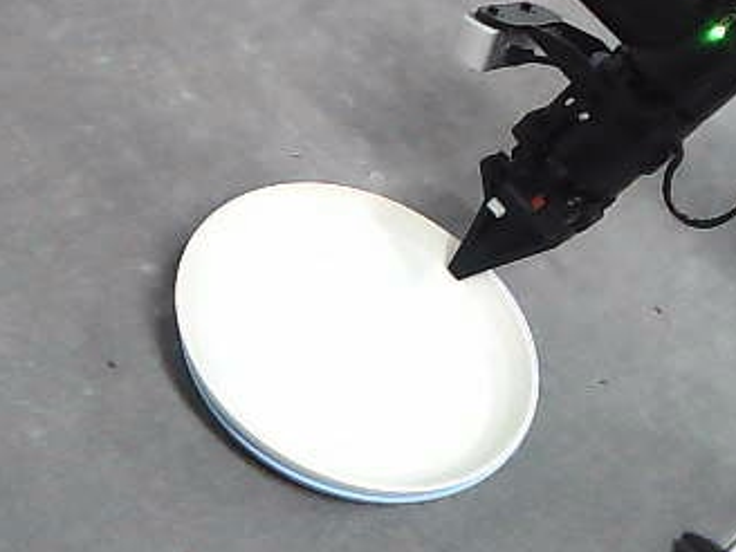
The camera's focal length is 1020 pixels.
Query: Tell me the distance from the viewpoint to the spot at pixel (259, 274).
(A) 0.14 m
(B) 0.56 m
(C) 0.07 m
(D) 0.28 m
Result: (B) 0.56 m
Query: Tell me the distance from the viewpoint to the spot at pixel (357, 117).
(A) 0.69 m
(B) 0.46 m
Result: (A) 0.69 m
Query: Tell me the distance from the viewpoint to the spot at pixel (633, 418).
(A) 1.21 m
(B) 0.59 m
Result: (B) 0.59 m
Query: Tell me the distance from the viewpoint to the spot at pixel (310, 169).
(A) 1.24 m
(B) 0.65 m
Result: (B) 0.65 m
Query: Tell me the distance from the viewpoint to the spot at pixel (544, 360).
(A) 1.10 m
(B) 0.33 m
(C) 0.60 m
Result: (C) 0.60 m
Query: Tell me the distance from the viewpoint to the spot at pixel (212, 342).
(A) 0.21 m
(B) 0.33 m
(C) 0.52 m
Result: (C) 0.52 m
